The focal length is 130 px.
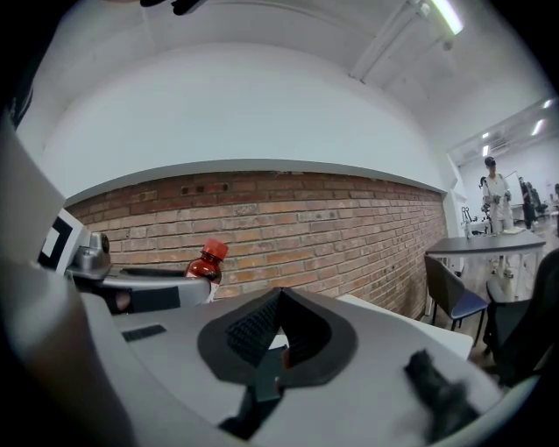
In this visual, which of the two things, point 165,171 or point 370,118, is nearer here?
point 165,171

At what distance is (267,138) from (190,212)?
47.8cm

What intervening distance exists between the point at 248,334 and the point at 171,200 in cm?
69.3

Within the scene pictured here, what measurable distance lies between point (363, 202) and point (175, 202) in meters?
1.060

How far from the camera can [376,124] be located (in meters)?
0.791

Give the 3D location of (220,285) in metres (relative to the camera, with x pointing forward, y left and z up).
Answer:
(0.518, 0.258, -0.269)

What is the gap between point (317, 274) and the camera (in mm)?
625

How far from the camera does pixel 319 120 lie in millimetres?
618

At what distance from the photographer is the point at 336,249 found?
0.670 m

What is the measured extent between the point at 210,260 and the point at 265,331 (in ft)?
0.347

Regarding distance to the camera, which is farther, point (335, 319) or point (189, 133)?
point (189, 133)

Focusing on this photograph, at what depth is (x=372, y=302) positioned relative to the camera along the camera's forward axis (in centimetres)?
68.5

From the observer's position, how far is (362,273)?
692 mm

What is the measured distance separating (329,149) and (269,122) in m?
0.321

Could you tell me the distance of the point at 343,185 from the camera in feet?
2.450

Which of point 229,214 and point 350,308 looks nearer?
point 350,308

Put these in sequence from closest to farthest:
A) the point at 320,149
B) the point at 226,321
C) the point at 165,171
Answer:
the point at 226,321 < the point at 165,171 < the point at 320,149

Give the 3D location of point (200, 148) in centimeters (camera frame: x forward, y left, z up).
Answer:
(44.6, 32.0, 30.2)

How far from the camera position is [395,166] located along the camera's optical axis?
2.441 ft

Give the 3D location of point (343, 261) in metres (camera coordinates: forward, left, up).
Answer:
(0.671, -0.355, -0.211)

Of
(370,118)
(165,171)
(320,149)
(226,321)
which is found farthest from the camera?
(370,118)

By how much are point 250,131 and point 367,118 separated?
973mm

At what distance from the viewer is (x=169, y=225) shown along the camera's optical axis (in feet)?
1.650
